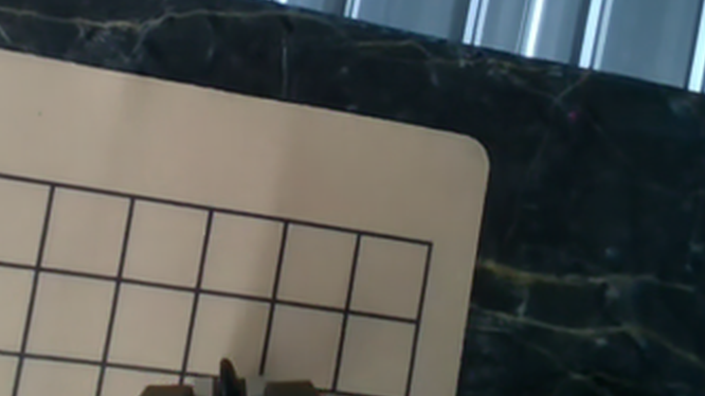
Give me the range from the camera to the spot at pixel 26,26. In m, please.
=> The camera is 0.254 meters from the spot at pixel 26,26.
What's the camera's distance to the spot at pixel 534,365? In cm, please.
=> Estimated at 30.8 centimeters.
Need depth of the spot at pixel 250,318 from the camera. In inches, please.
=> Looks like 11.0 inches.
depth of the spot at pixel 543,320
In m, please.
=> Its depth is about 0.308 meters.
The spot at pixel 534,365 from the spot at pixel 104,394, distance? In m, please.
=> 0.132 meters or so.
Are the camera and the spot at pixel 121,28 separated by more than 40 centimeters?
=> No
